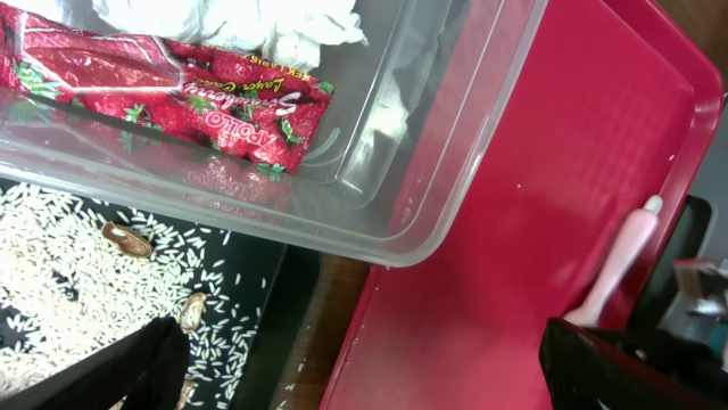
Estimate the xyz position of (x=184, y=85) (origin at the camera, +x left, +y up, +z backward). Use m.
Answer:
(0.083, 0.055, -0.169)

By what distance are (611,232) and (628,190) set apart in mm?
42

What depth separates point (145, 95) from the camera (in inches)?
6.51

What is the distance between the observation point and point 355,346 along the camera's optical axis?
0.261 metres

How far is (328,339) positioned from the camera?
0.254 m

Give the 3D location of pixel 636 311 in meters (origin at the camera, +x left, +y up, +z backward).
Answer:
(-0.276, -0.107, -0.372)

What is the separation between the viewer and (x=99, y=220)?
182 mm

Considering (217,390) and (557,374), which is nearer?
(557,374)

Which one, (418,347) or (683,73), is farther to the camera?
(683,73)

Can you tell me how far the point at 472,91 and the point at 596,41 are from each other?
0.690ft

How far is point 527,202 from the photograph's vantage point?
0.293m

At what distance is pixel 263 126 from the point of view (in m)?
0.188

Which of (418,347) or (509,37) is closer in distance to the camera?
(509,37)

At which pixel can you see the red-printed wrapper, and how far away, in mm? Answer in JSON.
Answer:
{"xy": [172, 96], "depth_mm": 170}

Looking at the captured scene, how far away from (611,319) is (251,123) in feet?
1.269

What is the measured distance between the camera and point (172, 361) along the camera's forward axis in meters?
0.089

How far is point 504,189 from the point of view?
0.280m

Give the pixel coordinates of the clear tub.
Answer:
[455, 171]

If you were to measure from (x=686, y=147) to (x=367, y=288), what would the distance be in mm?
342
